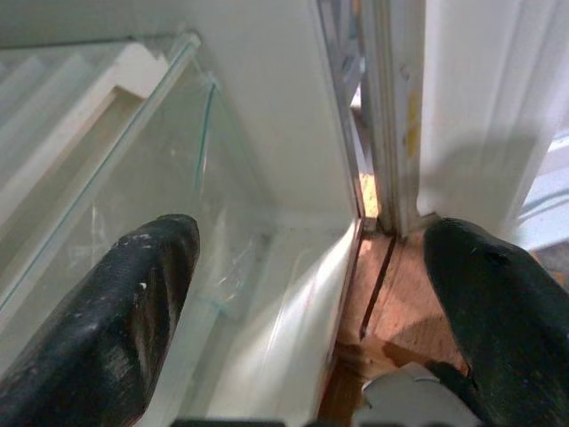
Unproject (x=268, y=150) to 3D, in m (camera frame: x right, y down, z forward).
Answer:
(-0.014, -0.051, 0.300)

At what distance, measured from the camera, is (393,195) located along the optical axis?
325mm

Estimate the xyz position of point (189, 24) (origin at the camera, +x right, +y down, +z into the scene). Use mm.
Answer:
(-56, -110, 211)

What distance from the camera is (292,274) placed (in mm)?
336

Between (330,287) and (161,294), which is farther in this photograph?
(330,287)

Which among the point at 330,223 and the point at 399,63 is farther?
the point at 330,223

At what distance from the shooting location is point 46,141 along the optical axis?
14.5 cm

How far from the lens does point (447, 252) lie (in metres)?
0.089

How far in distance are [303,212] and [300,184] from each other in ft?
0.123

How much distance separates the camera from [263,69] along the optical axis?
0.232 meters

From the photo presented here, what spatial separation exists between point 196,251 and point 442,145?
0.208m

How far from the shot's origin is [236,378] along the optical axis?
29.2cm

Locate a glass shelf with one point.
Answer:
(124,177)

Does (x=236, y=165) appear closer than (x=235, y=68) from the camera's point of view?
No

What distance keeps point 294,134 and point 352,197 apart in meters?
0.089

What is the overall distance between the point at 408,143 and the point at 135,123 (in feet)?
0.599

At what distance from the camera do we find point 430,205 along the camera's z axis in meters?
0.320

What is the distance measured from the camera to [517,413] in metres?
0.065
